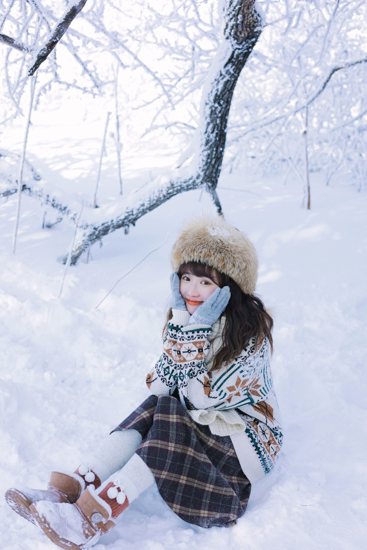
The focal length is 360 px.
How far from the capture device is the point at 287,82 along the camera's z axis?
17.5 ft

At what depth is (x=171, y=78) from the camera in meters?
3.97

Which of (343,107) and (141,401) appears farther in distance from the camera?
(343,107)

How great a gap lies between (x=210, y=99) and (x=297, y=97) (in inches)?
115

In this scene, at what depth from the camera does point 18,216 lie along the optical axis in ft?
9.82

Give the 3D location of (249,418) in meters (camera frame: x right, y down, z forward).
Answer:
(0.28, 0.61, 1.52)

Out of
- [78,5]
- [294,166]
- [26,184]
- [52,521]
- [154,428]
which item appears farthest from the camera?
[294,166]

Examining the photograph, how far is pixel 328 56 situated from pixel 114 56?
367cm

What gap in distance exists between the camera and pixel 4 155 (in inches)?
137

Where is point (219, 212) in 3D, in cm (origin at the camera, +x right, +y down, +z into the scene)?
(33, -57, 330)

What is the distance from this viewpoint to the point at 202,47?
12.8 feet

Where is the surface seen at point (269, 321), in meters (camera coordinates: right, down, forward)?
(0.39, 0.21, 1.62)

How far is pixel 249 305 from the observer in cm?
161

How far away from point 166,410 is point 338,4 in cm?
316

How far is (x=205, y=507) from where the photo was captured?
52.3 inches

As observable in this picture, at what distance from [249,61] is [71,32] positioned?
209 cm

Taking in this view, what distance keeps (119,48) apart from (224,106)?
4.28ft

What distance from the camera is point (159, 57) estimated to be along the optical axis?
3.94 meters

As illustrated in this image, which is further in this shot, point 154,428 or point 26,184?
point 26,184

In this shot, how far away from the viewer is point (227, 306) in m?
1.59

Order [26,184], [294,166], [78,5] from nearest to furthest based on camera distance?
[78,5]
[26,184]
[294,166]

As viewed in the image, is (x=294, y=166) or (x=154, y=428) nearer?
(x=154, y=428)

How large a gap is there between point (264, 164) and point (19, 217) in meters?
3.96
